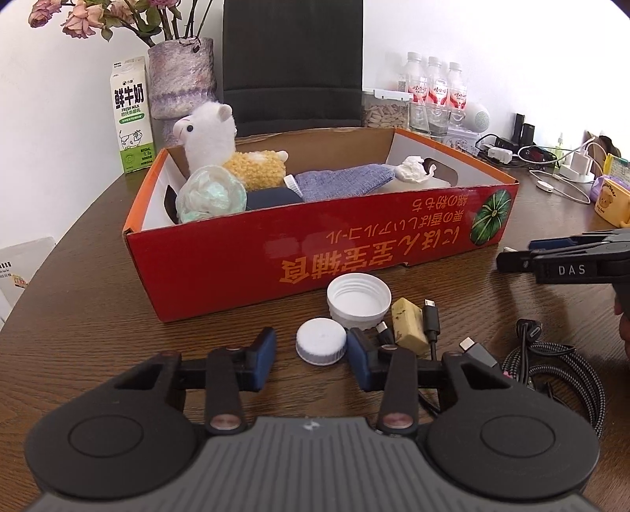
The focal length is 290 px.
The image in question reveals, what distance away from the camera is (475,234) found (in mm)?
240

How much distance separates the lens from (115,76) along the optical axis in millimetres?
371

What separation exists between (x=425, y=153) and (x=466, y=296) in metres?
0.226

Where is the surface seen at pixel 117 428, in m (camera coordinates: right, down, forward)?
(-0.044, 0.037, 0.048)

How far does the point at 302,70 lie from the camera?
17.40 inches

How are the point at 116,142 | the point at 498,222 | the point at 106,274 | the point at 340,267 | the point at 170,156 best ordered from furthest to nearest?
the point at 116,142
the point at 170,156
the point at 498,222
the point at 106,274
the point at 340,267

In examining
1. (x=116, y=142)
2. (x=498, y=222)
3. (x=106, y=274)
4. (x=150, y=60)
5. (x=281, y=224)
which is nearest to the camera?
(x=281, y=224)

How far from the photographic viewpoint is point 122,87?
387 millimetres

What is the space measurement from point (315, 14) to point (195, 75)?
0.237 metres

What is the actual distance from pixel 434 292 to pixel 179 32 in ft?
1.812

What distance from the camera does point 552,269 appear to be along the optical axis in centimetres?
15.6

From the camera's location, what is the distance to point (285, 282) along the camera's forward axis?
0.192 metres

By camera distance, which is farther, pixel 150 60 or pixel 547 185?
pixel 547 185

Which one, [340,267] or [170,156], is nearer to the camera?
[340,267]

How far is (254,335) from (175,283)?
0.192 ft

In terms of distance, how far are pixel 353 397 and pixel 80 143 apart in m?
0.758

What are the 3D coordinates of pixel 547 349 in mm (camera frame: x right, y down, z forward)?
(153, 56, 140)

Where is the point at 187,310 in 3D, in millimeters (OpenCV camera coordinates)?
(-82, 30, 178)

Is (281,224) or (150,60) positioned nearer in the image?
(281,224)

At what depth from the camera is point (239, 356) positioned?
0.329ft

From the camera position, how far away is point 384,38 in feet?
1.651

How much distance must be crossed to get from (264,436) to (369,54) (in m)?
0.702

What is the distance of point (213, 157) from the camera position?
0.269m
